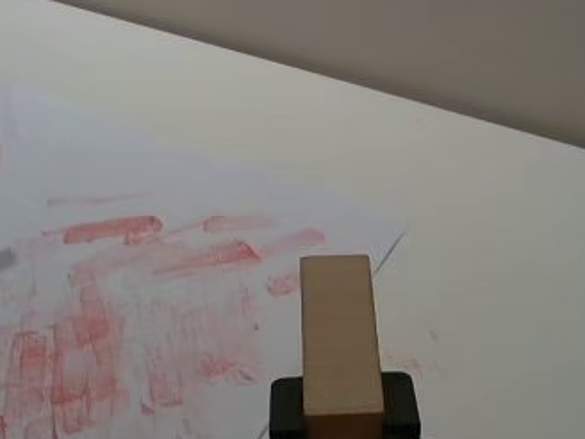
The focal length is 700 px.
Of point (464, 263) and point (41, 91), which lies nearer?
point (464, 263)

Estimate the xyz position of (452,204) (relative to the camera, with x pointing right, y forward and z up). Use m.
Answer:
(0.076, 0.328, 0.007)

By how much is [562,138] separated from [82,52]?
0.945 ft

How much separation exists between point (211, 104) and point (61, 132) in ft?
0.262

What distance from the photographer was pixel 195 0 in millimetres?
467

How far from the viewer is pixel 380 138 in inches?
14.39

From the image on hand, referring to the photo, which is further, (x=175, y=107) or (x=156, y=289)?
(x=175, y=107)

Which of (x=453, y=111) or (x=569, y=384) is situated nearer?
(x=569, y=384)

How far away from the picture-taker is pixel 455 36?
0.394m

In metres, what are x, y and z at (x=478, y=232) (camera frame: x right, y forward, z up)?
(0.085, 0.314, -0.006)

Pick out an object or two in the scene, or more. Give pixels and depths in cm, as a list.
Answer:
- stamp (341, 359): 16.2 cm

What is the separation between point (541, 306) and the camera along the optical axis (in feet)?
0.933

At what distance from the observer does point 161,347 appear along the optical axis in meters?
0.272

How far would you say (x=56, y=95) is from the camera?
15.48 inches

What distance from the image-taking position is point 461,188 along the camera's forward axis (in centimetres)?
33.7

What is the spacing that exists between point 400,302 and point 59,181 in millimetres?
172

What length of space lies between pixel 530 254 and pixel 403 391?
0.543 feet

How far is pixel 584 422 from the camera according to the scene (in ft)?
0.806
